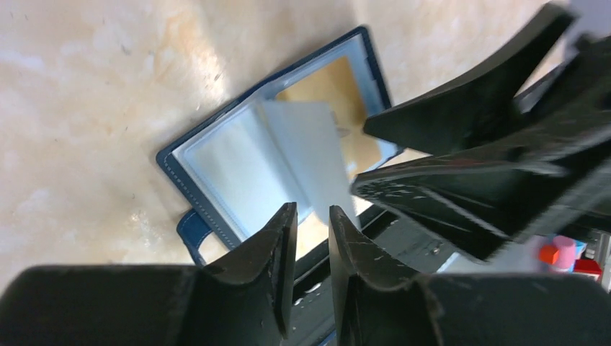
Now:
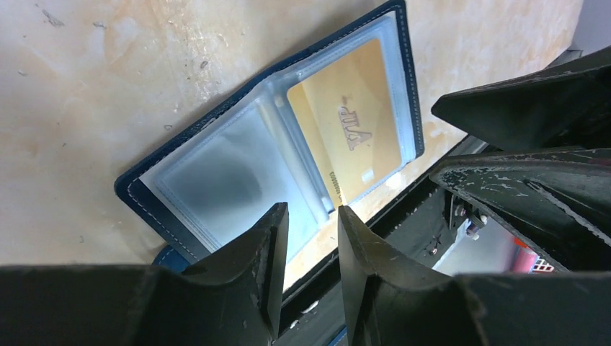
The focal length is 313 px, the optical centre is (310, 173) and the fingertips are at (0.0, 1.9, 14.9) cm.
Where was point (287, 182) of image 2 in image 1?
[282, 168]
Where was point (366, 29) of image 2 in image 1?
[336, 49]
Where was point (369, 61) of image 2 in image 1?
[340, 72]
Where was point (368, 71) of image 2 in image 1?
[340, 80]
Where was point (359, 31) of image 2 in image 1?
[331, 51]
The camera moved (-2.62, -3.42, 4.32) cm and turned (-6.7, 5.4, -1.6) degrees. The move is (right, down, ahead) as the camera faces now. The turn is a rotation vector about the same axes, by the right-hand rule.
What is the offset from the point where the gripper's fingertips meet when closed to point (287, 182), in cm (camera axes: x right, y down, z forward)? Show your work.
Match in image 1: (282, 168)
Lens distortion: small
Without the rotation = (282, 168) rotated by (6.7, -5.4, 1.6) degrees = (252, 130)
Shift in y = 130 − 182 = -52 px
Pixels from centre = 130 − 173 = -43 px
Depth = (focal length × move down − pixels from centre × move ahead) / shift = (313 × (-3.42) − (-43) × 4.32) / (-52) = (-1070.46 − (-185.76)) / (-52) = -884.7 / (-52) = 17.0 cm
Right of the camera = (x − centre x) × depth / focal length = (287 − 310) × 17.0 / 313 = -1.2 cm
Down from the camera = (y − centre y) × depth / focal length = (182 − 173) × 17.0 / 313 = 0.5 cm
Offset = (right, down, depth) − fingertips = (-1.2, 0.5, 17.0) − (0.0, 1.9, 14.9) = (-1.2, -1.4, 2.1) cm
Would closing now pinch that exact spot? no
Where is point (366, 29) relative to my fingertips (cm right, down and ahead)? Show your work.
Match in image 1: (336, 49)
Lens distortion: small
Without the rotation = (336, 49) rotated by (6.7, -5.4, 1.6) degrees = (311, 5)
Shift in x = 311 − 366 = -55 px
Pixels from centre = 311 − 310 = 1 px
Depth = (focal length × move right − pixels from centre × move ahead) / shift = (313 × (-2.62) − 1 × 4.32) / (-55) = (-820.06 − 4.32) / (-55) = -824.38 / (-55) = 15.0 cm
Right of the camera = (x − centre x) × depth / focal length = (366 − 310) × 15.0 / 313 = 2.7 cm
Down from the camera = (y − centre y) × depth / focal length = (29 − 173) × 15.0 / 313 = -6.9 cm
Offset = (right, down, depth) − fingertips = (2.7, -6.9, 15.0) − (0.0, 1.9, 14.9) = (2.7, -8.8, 0.1) cm
Would closing now pinch that exact spot? no
